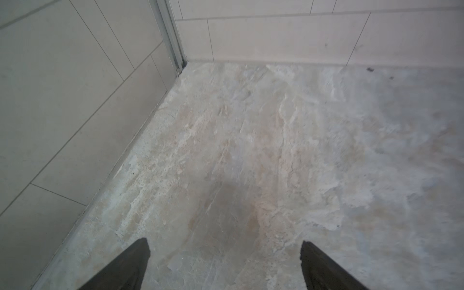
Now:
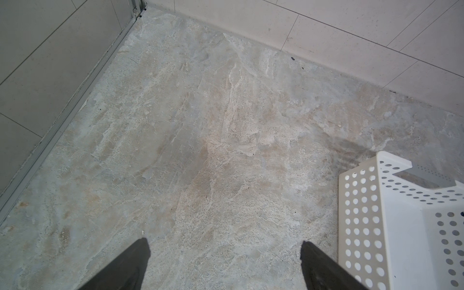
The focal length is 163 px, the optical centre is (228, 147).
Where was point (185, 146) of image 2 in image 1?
[226, 215]
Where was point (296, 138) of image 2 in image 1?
[418, 190]
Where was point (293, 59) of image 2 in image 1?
[370, 70]
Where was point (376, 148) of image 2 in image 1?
out of view
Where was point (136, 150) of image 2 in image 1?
[163, 225]
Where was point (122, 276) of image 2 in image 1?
on the gripper
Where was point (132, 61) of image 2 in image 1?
[170, 115]
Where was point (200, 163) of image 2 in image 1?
[248, 245]
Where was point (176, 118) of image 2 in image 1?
[214, 174]
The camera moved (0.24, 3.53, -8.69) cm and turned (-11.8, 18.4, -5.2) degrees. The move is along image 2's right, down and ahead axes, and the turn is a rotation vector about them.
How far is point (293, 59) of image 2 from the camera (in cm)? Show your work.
In image 1: (370, 70)
Lens distortion: small, but non-square pixels can throw off triangulation
Estimated depth ≈ 43.6 cm
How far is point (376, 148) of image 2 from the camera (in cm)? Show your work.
In image 1: out of view, so can't triangulate
Estimated depth ≈ 37.2 cm
